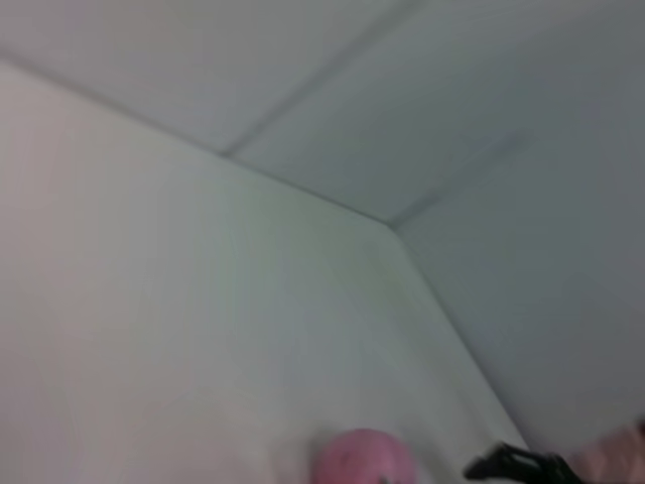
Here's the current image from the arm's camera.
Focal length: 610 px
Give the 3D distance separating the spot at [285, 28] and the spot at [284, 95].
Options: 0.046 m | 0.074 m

0.074 m

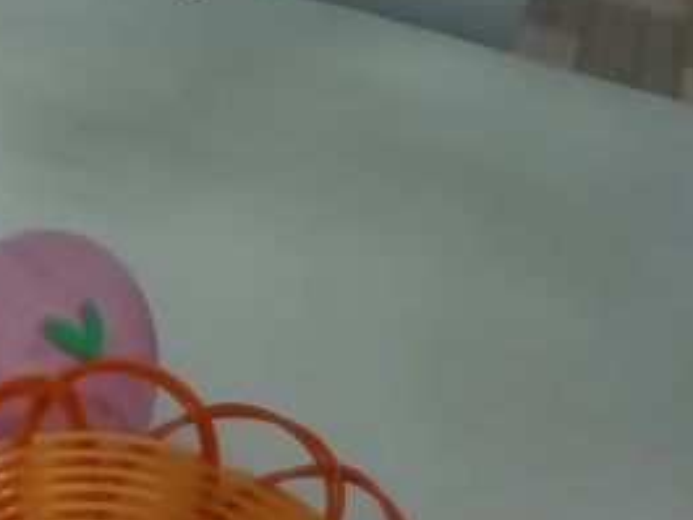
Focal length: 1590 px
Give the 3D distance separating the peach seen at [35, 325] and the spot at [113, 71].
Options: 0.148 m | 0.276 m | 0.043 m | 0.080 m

0.276 m

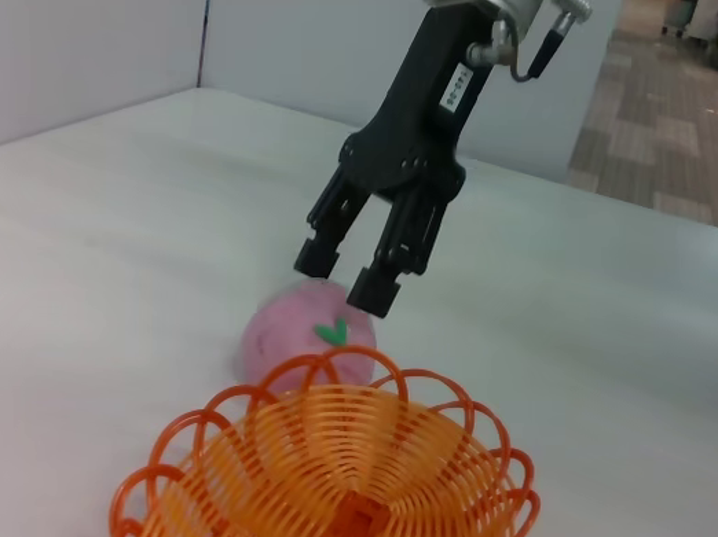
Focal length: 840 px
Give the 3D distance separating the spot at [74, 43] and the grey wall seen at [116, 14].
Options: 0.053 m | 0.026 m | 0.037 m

0.053 m

